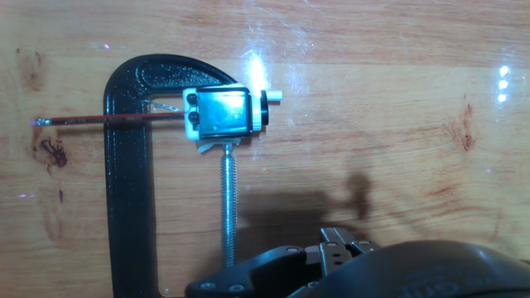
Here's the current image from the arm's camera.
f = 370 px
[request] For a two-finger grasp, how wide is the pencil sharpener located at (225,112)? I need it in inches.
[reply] About 2 inches.
